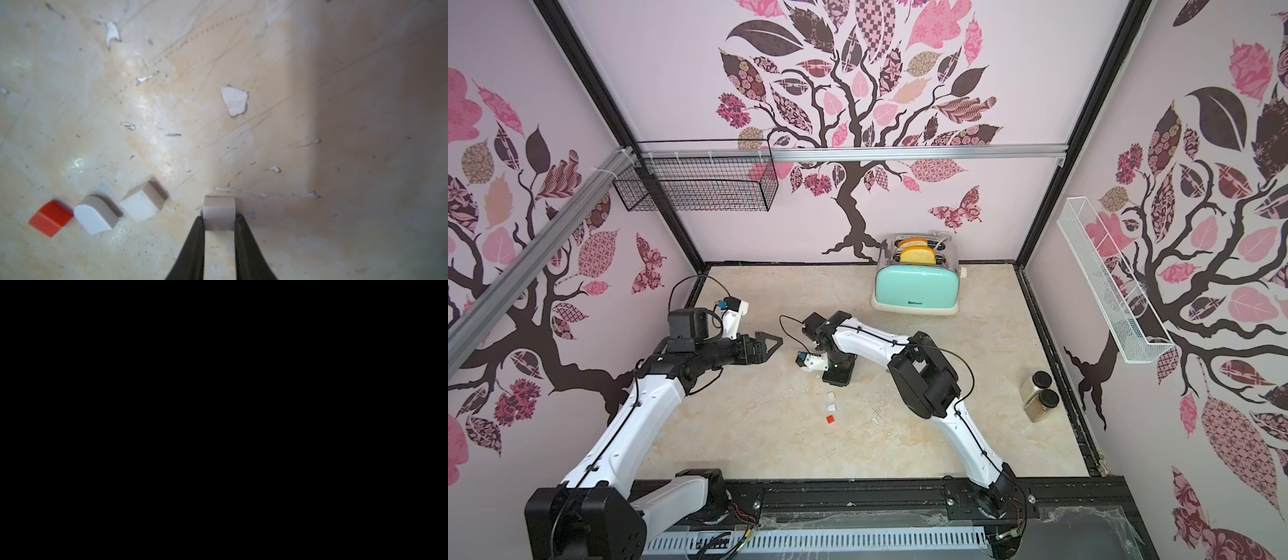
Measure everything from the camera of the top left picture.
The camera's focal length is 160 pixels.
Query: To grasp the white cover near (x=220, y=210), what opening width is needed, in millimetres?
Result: About 18 millimetres.
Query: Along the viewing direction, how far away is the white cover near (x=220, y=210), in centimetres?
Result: Approximately 8.7 centimetres.
